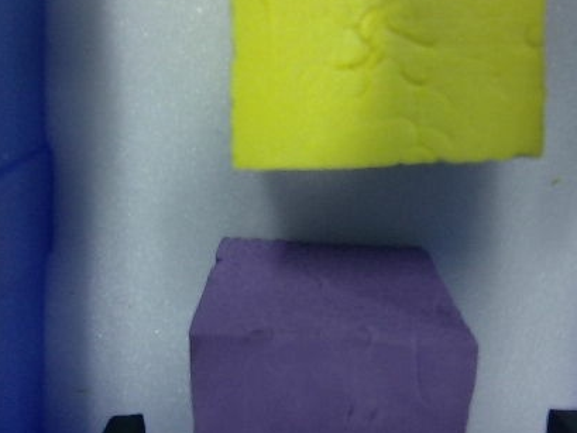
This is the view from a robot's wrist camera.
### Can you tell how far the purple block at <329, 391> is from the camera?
Roughly 14.3 cm.

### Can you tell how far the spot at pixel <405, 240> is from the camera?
Roughly 19.5 cm.

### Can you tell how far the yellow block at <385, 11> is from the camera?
Roughly 11.8 cm.

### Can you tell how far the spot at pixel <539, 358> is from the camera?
Roughly 20.5 cm.

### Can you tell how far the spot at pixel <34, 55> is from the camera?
Roughly 17.7 cm.

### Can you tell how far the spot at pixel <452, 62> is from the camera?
Roughly 12.0 cm.

